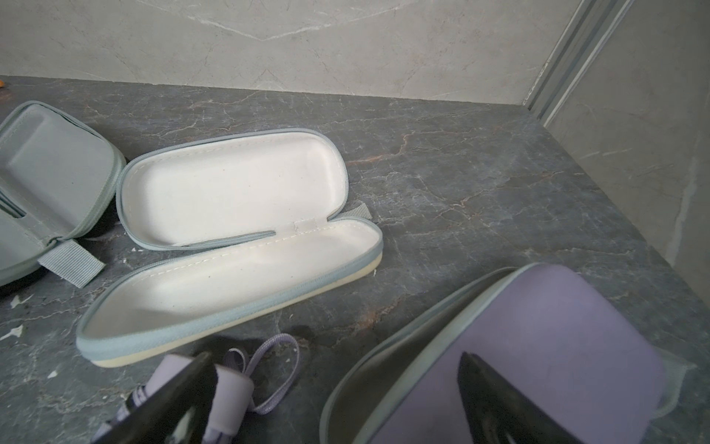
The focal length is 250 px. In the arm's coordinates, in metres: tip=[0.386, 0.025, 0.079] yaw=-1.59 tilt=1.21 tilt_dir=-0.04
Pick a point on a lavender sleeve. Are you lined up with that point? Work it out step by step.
Lavender sleeve: at (538, 345)
Where the gripper would land, going straight down: (337, 400)
Error right in the picture ≈ 0.096 m
Error up in the picture ≈ 0.015 m
Picture right, in the arm's axes = (cos(yaw), sin(yaw)) = (cos(-1.59), sin(-1.59)) = (-0.019, -1.000)
Picture up, in the arm's axes = (-sin(yaw), cos(yaw)) = (1.000, -0.019)
Move = error right × picture right + error up × picture up = 0.096 × (-0.019, -1.000) + 0.015 × (1.000, -0.019) = (0.013, -0.096) m
New position = tip + move = (0.386, 0.025) + (0.013, -0.096) = (0.399, -0.071) m
Length of the move = √(0.013² + (-0.096)²) = 0.097 m
Lined up (within 0.02 m)? 0.097 ≥ 0.02, so no
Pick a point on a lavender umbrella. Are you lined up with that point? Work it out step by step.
Lavender umbrella: at (230, 389)
Where the gripper would land, going straight down: (337, 400)
Error right in the picture ≈ -0.054 m
Error up in the picture ≈ -0.001 m
Picture right, in the arm's axes = (cos(yaw), sin(yaw)) = (cos(-1.59), sin(-1.59)) = (-0.019, -1.000)
Picture up, in the arm's axes = (-sin(yaw), cos(yaw)) = (1.000, -0.019)
Move = error right × picture right + error up × picture up = -0.054 × (-0.019, -1.000) + (-0.001) × (1.000, -0.019) = (0.000, 0.054) m
New position = tip + move = (0.386, 0.025) + (0.000, 0.054) = (0.386, 0.079) m
Length of the move = √(0.000² + 0.054²) = 0.054 m
Lined up (within 0.02 m)? 0.054 ≥ 0.02, so no
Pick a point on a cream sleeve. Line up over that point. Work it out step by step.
Cream sleeve: at (230, 199)
Where the gripper would land, going straight down: (337, 400)
Error right in the picture ≈ -0.088 m
Error up in the picture ≈ 0.117 m
Picture right, in the arm's axes = (cos(yaw), sin(yaw)) = (cos(-1.59), sin(-1.59)) = (-0.019, -1.000)
Picture up, in the arm's axes = (-sin(yaw), cos(yaw)) = (1.000, -0.019)
Move = error right × picture right + error up × picture up = -0.088 × (-0.019, -1.000) + 0.117 × (1.000, -0.019) = (0.119, 0.086) m
New position = tip + move = (0.386, 0.025) + (0.119, 0.086) = (0.505, 0.111) m
Length of the move = √(0.119² + 0.086²) = 0.147 m
Lined up before moving (within 0.02 m)? 0.147 ≥ 0.02, so no
